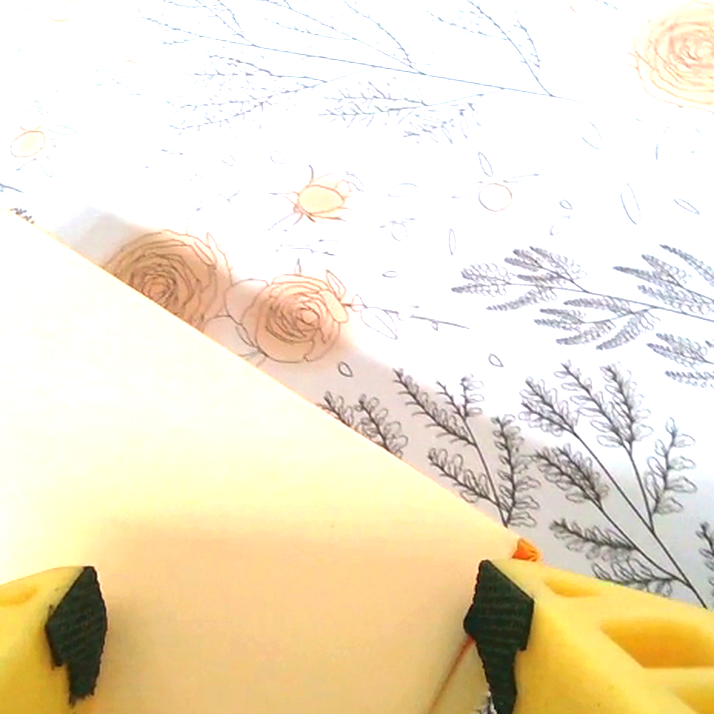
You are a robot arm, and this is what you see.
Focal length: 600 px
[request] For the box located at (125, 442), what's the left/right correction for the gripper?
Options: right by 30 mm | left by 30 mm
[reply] left by 30 mm
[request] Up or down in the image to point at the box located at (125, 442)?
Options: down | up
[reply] up
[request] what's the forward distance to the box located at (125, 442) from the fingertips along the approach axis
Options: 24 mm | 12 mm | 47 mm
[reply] 24 mm
